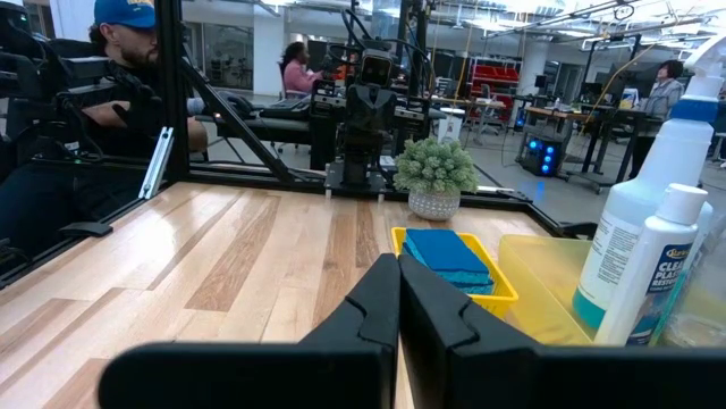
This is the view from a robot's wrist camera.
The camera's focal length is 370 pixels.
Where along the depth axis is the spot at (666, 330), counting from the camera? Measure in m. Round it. 0.33 m.
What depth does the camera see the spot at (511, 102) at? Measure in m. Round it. 4.78 m.
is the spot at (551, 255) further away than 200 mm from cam Yes.
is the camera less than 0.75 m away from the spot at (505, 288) Yes.
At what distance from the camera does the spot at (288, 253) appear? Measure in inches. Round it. 20 in.
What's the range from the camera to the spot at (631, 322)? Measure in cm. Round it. 33 cm.
